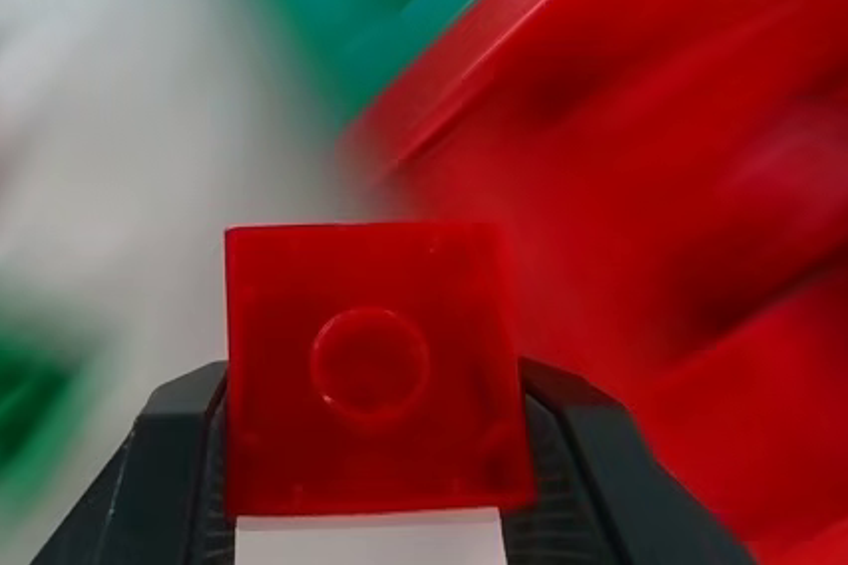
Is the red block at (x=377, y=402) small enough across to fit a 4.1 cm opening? yep
